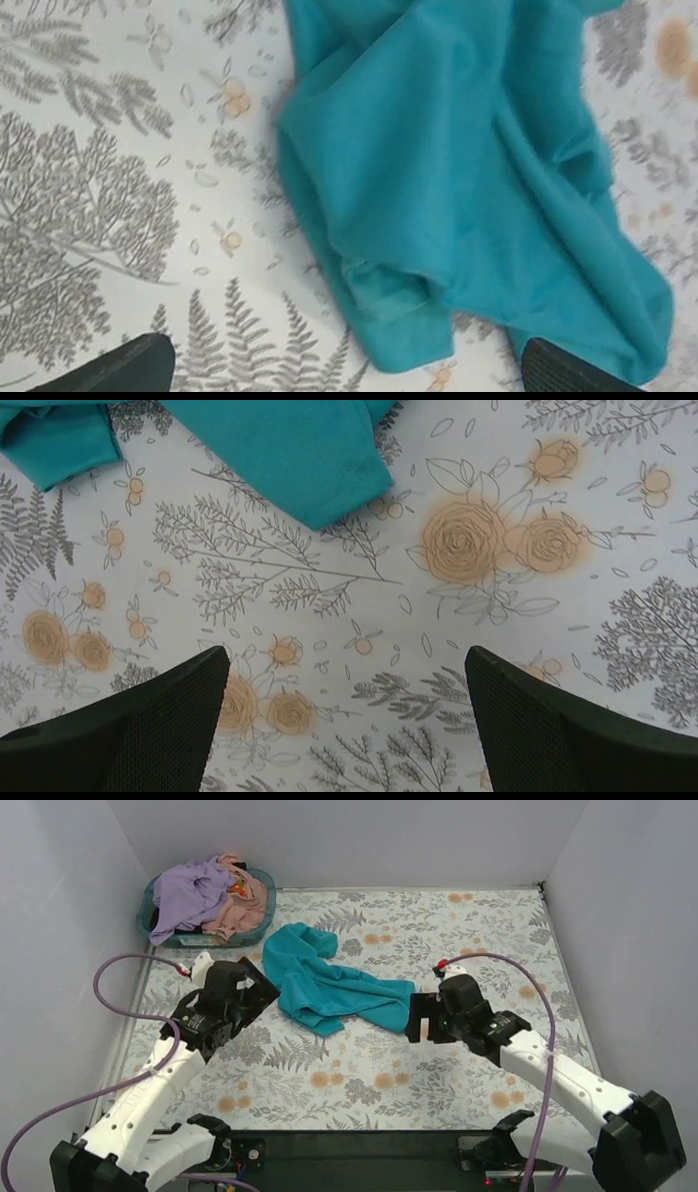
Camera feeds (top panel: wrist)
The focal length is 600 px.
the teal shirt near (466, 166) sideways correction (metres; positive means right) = 0.063
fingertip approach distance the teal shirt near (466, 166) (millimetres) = 164
